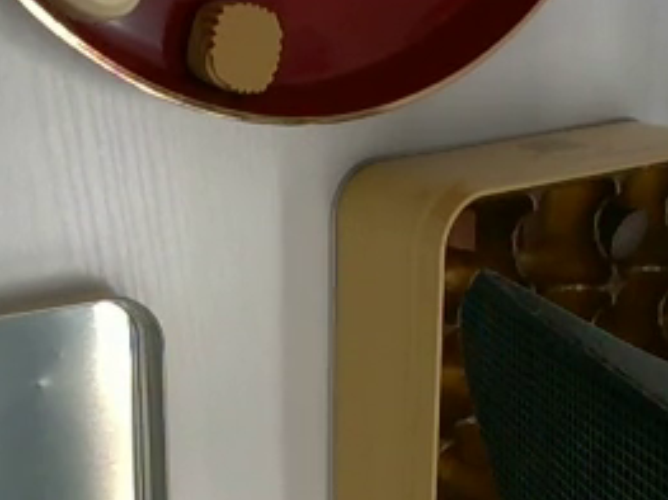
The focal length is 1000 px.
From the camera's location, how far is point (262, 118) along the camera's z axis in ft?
1.035

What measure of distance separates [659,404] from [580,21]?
35.9cm

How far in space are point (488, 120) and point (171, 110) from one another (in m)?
0.147

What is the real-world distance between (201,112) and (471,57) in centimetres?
10.2

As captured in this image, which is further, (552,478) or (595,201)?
(595,201)

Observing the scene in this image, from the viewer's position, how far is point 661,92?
1.567 ft

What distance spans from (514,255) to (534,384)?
0.254m

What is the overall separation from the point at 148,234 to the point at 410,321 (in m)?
0.095

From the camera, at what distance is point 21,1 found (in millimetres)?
260

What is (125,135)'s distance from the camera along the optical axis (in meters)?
0.317

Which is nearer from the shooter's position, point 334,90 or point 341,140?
point 334,90

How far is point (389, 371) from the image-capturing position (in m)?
0.366

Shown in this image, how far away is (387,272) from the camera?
0.358 meters

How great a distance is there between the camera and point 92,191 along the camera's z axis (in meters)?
0.315

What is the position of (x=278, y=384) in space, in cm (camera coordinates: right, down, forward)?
(-2.2, 5.0, 38.1)

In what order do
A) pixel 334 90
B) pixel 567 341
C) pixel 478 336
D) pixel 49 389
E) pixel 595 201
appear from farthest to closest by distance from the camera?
pixel 595 201
pixel 334 90
pixel 49 389
pixel 478 336
pixel 567 341

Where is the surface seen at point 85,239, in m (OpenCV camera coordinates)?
(-0.081, -0.003, 0.317)

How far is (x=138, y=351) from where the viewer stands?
13.19 inches

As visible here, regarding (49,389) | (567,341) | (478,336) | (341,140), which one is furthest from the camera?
(341,140)

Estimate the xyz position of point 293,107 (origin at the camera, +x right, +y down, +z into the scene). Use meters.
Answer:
(-0.014, -0.047, 0.329)

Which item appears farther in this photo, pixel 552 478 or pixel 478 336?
pixel 478 336

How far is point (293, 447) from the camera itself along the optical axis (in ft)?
1.292
